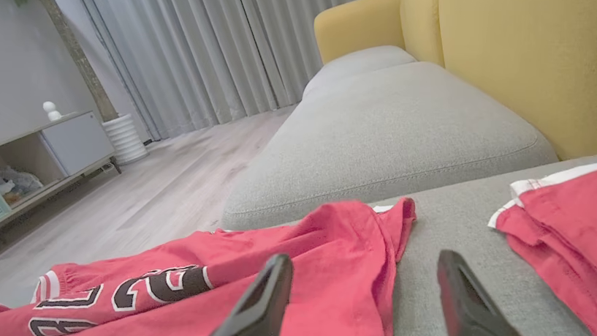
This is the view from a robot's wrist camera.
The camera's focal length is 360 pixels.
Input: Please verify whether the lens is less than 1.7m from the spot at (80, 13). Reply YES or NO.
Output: NO.
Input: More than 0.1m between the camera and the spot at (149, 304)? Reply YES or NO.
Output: YES.
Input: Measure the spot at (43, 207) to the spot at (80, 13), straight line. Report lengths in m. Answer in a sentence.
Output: The spot at (43, 207) and the spot at (80, 13) sit about 1.92m from each other.
